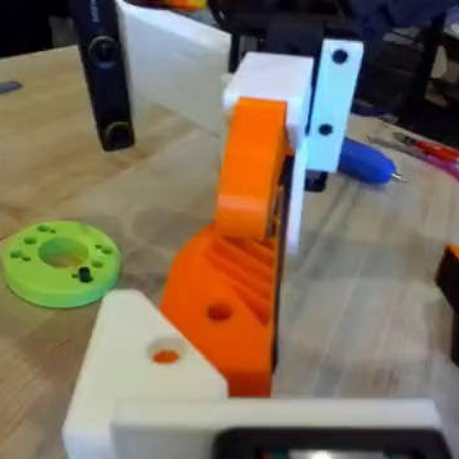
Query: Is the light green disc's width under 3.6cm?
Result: No
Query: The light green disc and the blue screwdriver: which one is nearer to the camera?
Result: The light green disc
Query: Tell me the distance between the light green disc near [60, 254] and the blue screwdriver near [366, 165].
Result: 43.3cm
